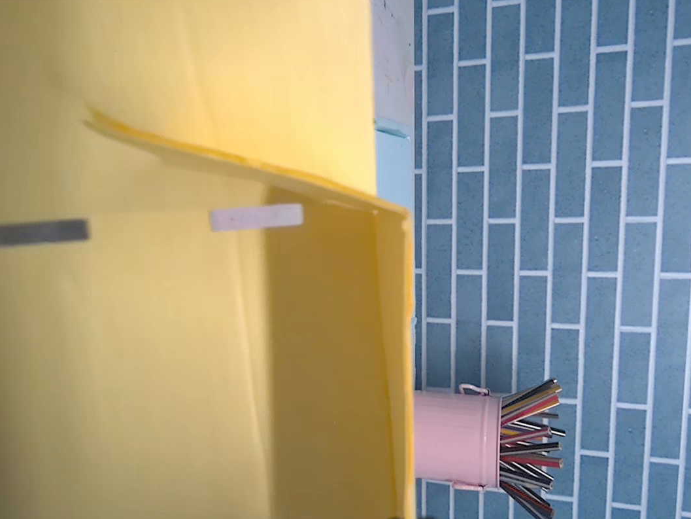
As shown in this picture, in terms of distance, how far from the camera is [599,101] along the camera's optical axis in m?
0.51

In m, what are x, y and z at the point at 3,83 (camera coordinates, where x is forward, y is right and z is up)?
(0.096, -0.064, 0.031)

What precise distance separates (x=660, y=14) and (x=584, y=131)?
0.469ft

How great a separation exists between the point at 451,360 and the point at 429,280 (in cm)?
10.7

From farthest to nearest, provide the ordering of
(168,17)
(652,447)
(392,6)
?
(652,447) → (392,6) → (168,17)

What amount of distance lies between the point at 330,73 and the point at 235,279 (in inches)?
1.85

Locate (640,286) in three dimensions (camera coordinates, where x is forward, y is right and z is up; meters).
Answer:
(0.495, 0.362, -0.031)

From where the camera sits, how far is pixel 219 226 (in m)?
0.10

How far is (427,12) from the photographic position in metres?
0.59

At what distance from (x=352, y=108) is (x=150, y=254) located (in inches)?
2.10

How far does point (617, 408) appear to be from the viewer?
51.2cm

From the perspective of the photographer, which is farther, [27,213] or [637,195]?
[637,195]

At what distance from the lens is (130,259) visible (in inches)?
4.10

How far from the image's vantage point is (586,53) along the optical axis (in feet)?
1.68

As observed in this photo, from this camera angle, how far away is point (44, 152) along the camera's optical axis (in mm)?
99

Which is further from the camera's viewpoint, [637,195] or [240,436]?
[637,195]

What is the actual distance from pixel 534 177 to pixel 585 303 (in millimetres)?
163

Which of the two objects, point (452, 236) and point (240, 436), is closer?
point (240, 436)

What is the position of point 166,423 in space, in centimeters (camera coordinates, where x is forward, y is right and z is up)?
(11.0, -4.2, -3.7)

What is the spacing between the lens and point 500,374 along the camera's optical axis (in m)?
0.57

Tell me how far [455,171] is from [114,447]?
1.749 feet

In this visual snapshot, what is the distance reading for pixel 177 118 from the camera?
99 millimetres

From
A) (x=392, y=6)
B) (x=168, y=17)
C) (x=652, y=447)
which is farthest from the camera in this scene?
(x=652, y=447)
